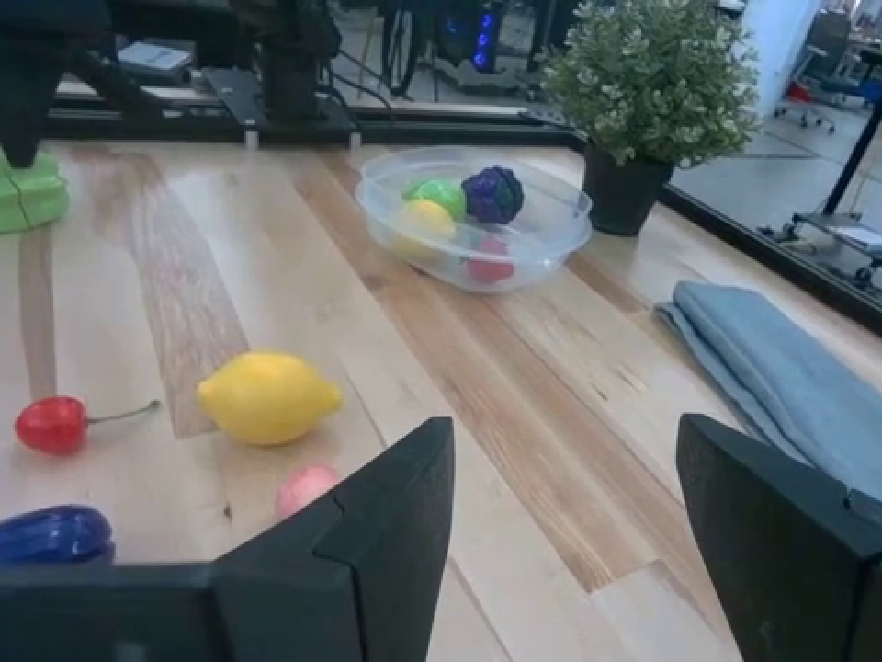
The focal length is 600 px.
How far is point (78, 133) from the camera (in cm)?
51.7
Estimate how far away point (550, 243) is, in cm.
43.9
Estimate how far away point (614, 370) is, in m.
0.393
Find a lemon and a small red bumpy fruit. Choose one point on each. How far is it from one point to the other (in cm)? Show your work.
Lemon: pixel (265, 396), depth ≈ 26.0 cm
Small red bumpy fruit: pixel (54, 422), depth ≈ 24.5 cm
Offset across the image ≈ 8.2 cm
Depth offset = 26.0 - 24.5 = 1.5 cm
Distance = √(offset across the image² + depth offset²) = √(8.2² + 1.5²) = 8.3 cm
